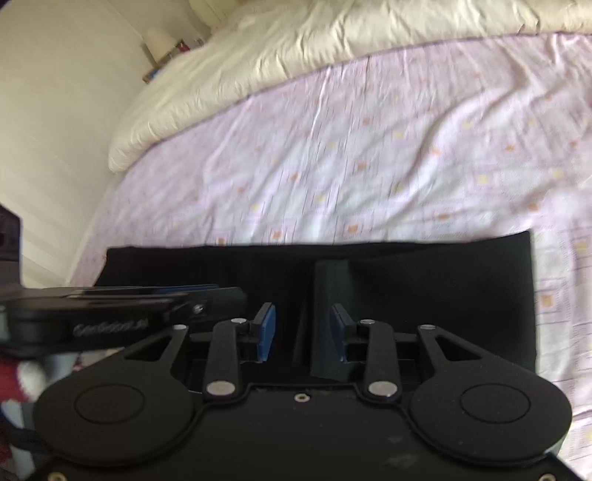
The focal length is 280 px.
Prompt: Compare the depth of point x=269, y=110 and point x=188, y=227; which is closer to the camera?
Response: Point x=188, y=227.

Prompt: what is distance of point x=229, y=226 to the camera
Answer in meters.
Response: About 0.352 m.

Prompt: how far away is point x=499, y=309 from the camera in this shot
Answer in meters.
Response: About 0.158 m.

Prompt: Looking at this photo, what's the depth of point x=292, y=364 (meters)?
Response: About 0.212 m.

